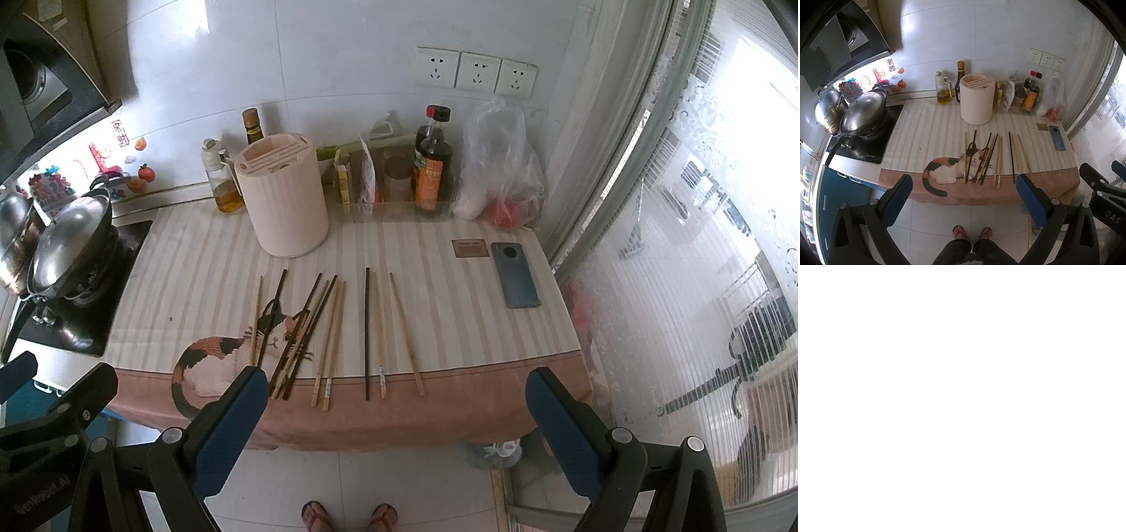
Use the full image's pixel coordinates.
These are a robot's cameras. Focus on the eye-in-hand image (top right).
[request] For a two-finger grasp, how wide is the cream cylindrical utensil holder @ (976, 99)?
[reply] 5.5 inches
[request] How far is the cream cylindrical utensil holder @ (976, 99) from me, looking through this camera?
[reply] 17.7 inches
